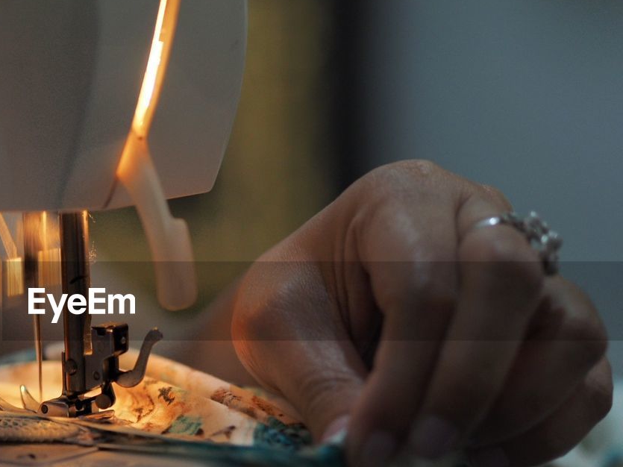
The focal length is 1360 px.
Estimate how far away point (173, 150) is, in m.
0.294
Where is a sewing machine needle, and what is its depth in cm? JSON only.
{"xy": [39, 351], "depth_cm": 32.6}
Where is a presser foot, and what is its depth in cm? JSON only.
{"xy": [96, 379], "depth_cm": 30.7}
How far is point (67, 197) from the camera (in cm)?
28.3
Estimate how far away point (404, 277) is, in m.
0.243
